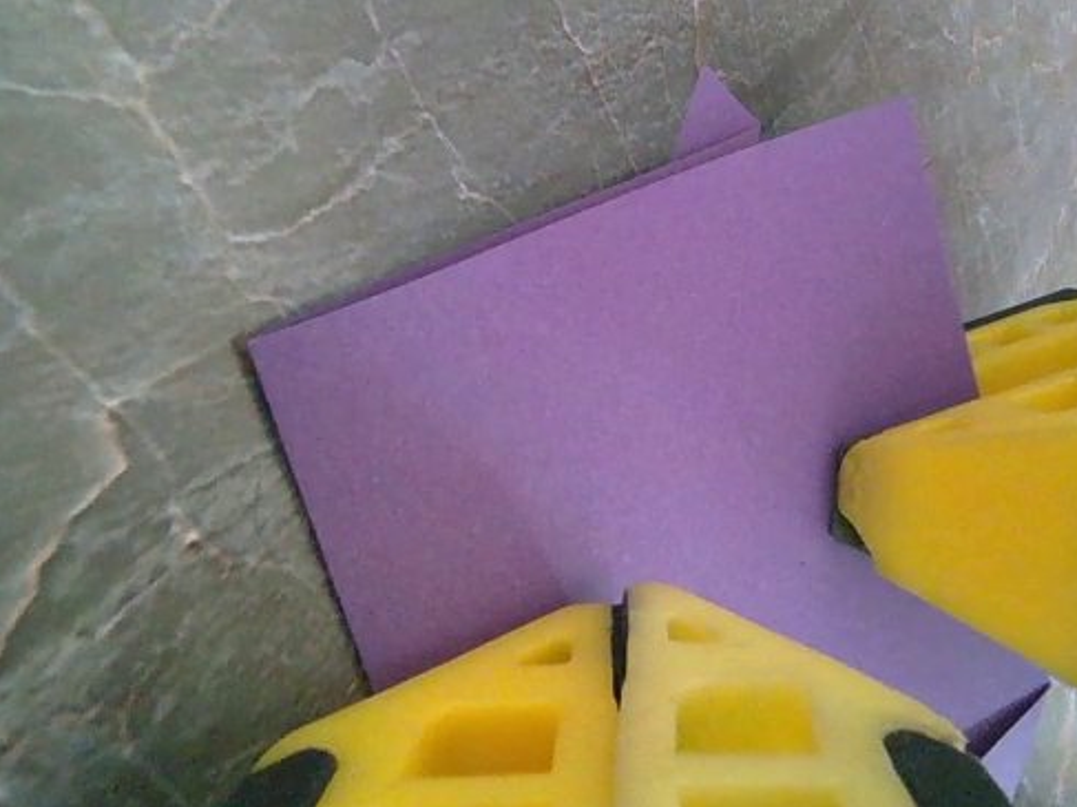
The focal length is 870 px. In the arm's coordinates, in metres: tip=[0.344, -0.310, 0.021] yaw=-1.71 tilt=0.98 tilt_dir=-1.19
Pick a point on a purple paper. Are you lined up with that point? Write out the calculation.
Purple paper: at (622, 396)
Going straight down, the gripper lands at: (578, 620)
Error right in the image ≈ 0.000 m
Error up in the image ≈ 0.025 m
Image right, in the arm's axes = (cos(yaw), sin(yaw)) = (cos(-1.71), sin(-1.71)) = (-0.139, -0.990)
Image up, in the arm's axes = (-sin(yaw), cos(yaw)) = (0.990, -0.139)
Move = error right × image right + error up × image up = 0.000 × (-0.139, -0.990) + 0.025 × (0.990, -0.139) = (0.025, -0.003) m
Target = tip + move = (0.344, -0.310) + (0.025, -0.003) = (0.369, -0.313) m
Distance to move = √(0.025² + (-0.003)²) = 0.025 m
Lined up (within 0.02 m)? 0.025 ≥ 0.02, so no
